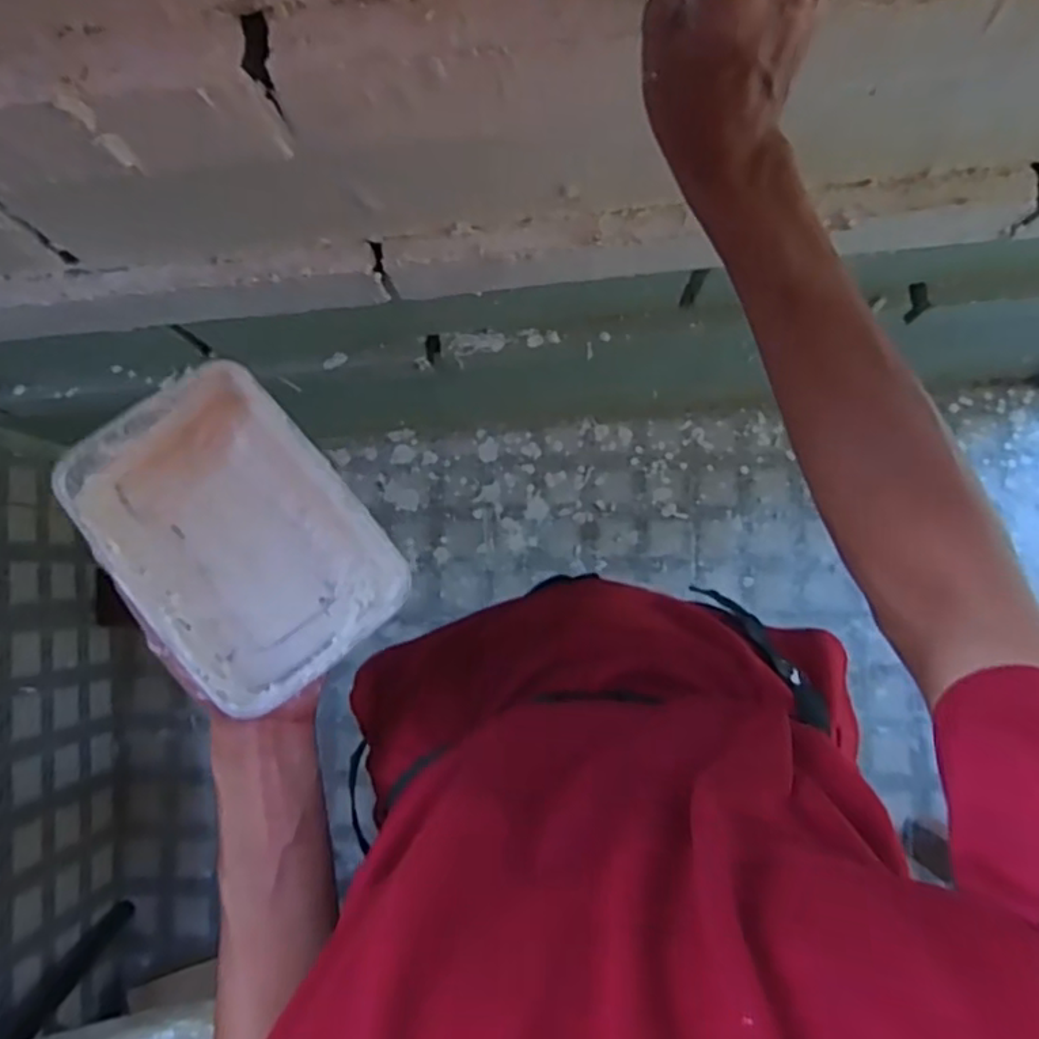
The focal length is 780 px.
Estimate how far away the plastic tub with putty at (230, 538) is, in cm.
41.4
